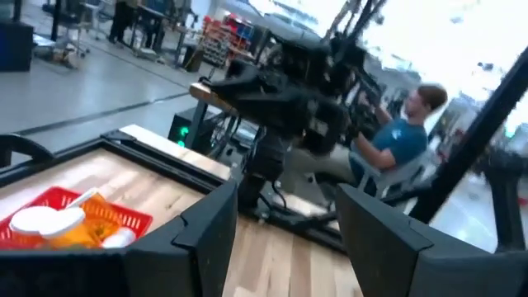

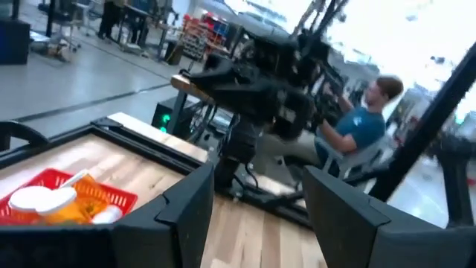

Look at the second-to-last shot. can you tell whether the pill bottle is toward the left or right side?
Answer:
left
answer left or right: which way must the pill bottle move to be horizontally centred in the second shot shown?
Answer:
right
